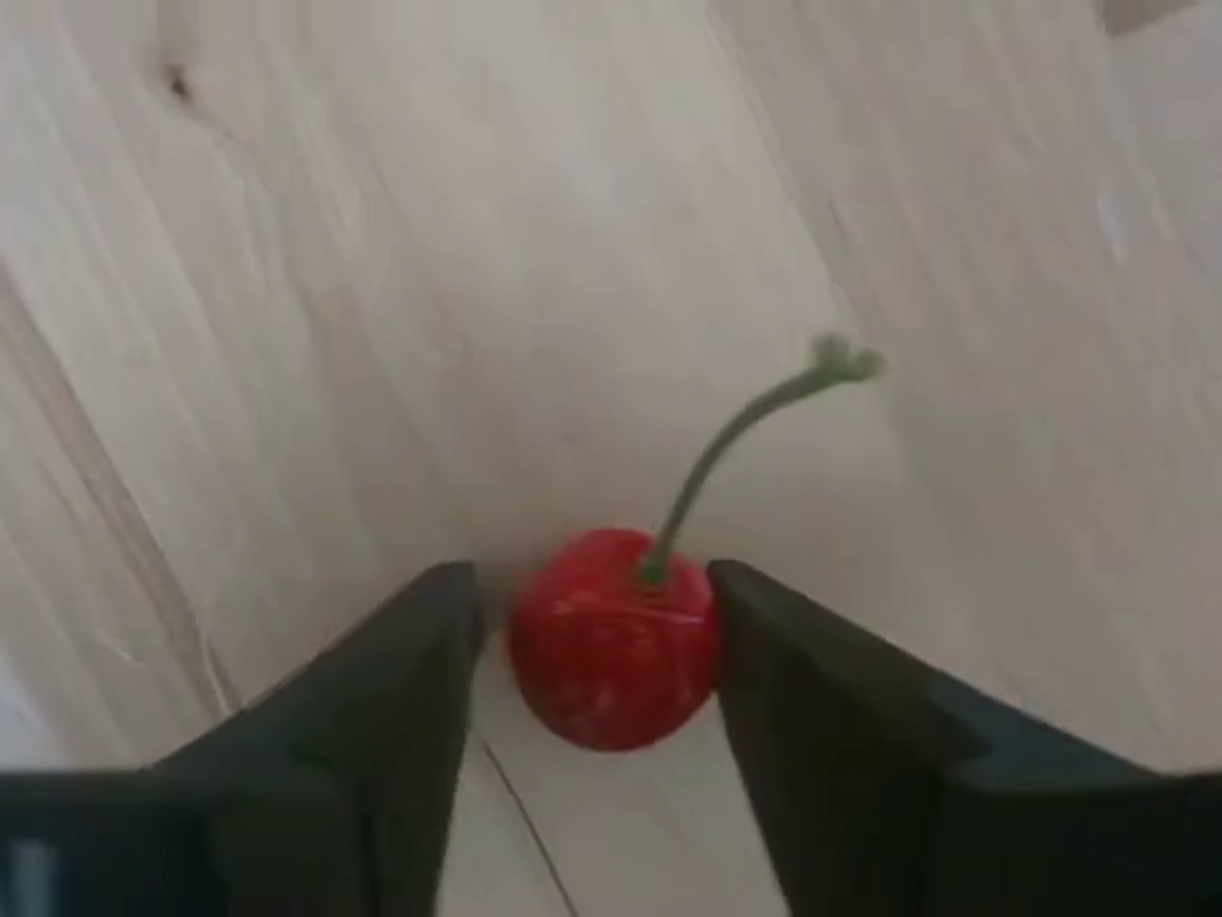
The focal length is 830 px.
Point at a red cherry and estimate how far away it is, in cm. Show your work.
Pixel: (614, 648)
Opposite edges: (613, 531), (613, 750)
Size in pixels = 750 - 531 = 219 px
Physical size ≈ 2.6 cm
Depth = focal length * physical size / size in pixels = 830 * 2.6 / 219 = 9.9 cm
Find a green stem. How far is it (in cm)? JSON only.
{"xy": [706, 464], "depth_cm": 11.0}
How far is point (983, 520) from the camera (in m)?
0.11
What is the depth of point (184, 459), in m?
0.11
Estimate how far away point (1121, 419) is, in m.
0.11
